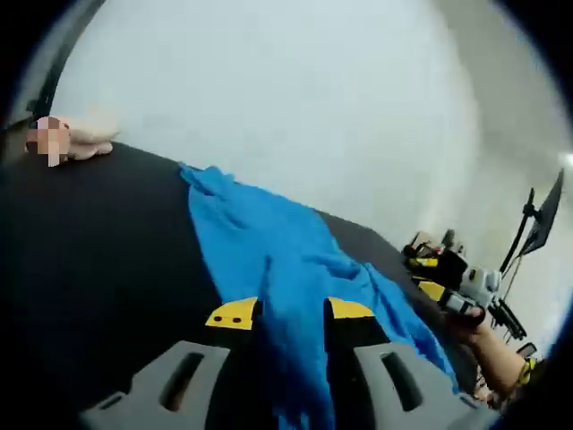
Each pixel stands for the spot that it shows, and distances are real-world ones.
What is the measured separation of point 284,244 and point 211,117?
0.350 meters

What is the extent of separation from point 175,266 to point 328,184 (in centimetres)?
55.5

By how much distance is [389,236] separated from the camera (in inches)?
38.43

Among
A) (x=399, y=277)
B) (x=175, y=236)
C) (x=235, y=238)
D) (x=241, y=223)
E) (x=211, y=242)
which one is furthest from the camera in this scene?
(x=399, y=277)

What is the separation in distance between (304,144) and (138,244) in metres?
0.488

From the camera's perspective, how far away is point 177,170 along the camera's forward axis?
35.3 cm

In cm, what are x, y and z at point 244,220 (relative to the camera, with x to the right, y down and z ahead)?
(-6.9, 0.8, 28.4)

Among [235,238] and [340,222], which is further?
[340,222]

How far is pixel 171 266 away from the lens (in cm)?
14.1

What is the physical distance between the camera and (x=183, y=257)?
0.527 ft

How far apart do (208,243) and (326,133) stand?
474 mm

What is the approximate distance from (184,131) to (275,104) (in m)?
0.239

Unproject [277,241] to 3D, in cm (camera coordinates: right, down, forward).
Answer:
(-1.8, 3.9, 28.4)

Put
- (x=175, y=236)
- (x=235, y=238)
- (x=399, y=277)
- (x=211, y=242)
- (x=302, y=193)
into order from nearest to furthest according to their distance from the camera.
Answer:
(x=175, y=236)
(x=211, y=242)
(x=235, y=238)
(x=399, y=277)
(x=302, y=193)

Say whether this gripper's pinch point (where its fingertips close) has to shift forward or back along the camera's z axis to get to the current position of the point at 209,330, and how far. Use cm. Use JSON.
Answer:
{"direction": "back", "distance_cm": 5.5}

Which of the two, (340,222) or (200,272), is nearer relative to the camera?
(200,272)

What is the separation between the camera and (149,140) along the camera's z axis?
0.343 metres

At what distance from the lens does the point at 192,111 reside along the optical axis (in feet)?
1.180

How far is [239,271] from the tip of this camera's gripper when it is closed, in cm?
8.0

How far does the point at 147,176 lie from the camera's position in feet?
0.841

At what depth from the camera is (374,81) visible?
0.485m

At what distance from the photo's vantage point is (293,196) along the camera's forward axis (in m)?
0.594

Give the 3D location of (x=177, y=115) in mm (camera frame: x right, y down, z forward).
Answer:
(-269, -241, 348)

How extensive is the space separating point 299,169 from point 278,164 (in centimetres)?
6.9

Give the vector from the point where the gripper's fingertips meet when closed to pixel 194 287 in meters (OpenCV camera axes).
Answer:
(-0.078, 0.010, 0.013)

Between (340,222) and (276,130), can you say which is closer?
(276,130)

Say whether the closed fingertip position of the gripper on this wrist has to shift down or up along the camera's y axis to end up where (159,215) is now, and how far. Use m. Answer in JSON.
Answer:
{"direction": "up", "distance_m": 0.051}
